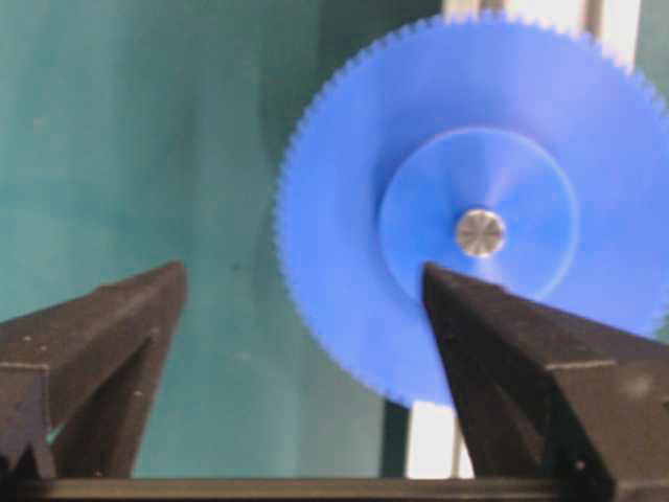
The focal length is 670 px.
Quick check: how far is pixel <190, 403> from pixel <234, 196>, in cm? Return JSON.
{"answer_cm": 7.5}
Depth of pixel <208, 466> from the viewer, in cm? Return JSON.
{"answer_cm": 23.6}
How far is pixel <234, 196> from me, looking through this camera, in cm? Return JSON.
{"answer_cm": 21.8}
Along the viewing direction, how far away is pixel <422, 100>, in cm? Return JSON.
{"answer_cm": 14.1}
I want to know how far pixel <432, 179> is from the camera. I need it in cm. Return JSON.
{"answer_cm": 14.2}
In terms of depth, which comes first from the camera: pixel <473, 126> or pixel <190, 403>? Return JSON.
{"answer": "pixel <473, 126>"}
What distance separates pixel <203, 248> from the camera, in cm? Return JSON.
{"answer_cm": 22.1}
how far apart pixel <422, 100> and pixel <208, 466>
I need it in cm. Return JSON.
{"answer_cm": 15.7}
